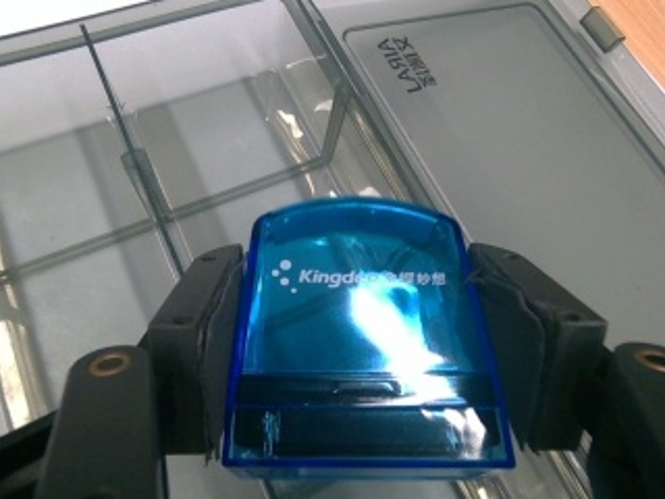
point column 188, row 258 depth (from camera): 149 mm
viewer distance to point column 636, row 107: 204 mm
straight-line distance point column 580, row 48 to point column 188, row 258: 199 mm
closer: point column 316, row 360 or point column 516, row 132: point column 316, row 360
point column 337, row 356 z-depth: 83 mm
